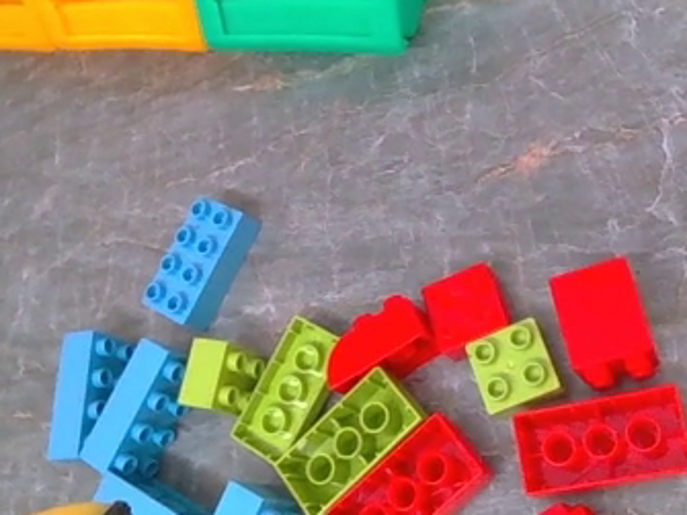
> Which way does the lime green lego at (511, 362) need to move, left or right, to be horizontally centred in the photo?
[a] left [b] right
a
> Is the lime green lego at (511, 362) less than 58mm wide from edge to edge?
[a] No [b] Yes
b
